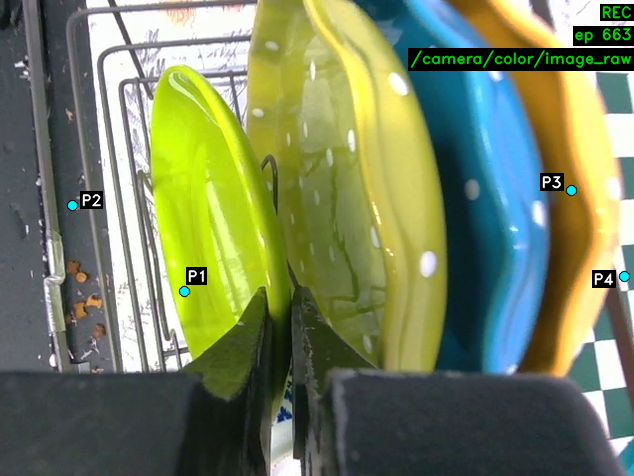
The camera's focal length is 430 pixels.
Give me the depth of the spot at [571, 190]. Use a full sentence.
The spot at [571, 190] is at a depth of 5.0in.
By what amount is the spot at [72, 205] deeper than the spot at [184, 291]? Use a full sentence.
Relative to the spot at [184, 291], the spot at [72, 205] is further back by 2.4in.
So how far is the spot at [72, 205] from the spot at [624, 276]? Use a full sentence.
The spot at [72, 205] and the spot at [624, 276] sit about 16.6in from each other.
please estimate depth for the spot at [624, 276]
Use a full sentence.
From where the picture was taken, the spot at [624, 276] is about 14.3in away.
